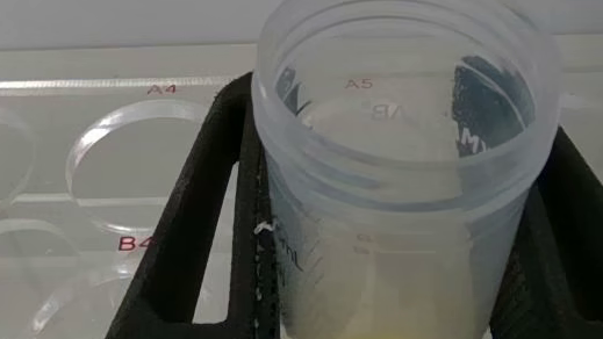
which is deeper point column 8, row 170 or point column 28, row 11 point column 28, row 11
which is deeper point column 114, row 45 or point column 62, row 215 point column 114, row 45
What's the camera's distance to point column 0, row 181? 213 mm
Using depth, how far is point column 0, row 181 from point column 8, row 170? 5 mm
How far would I have to move to get from point column 114, row 45 to point column 28, row 11 in a straight line? 31 mm
